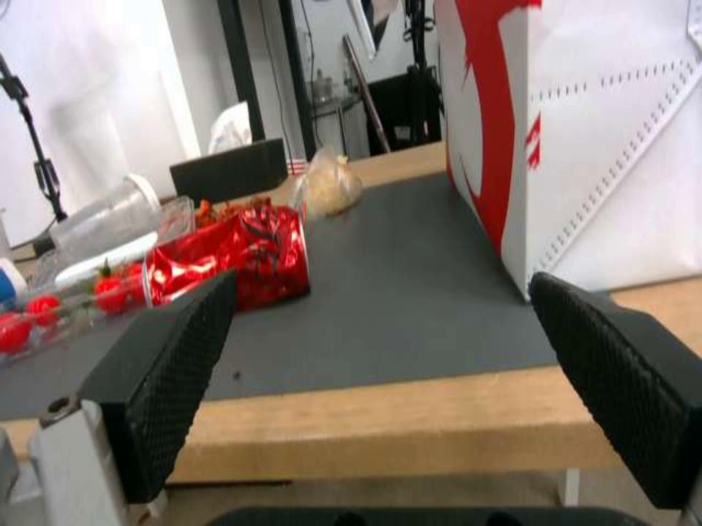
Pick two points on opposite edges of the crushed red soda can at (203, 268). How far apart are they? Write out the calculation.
Real span ≈ 13.1 cm
Edges: (145, 284), (304, 241)
Span in pixels = √((304 − 145)² + (284 − 241)²) = 165 px
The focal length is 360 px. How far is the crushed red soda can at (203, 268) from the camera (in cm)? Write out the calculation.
Depth = focal length × real span / span in pixels = 360 × 13.1 / 165 = 28.6 cm
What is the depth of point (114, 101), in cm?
84.4
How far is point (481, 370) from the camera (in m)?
0.191
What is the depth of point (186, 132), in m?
0.823
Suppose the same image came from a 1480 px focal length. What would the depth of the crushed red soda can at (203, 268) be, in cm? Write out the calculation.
Depth = focal length × real span / span in pixels = 1480 × 13.1 / 165 = 117.5 cm
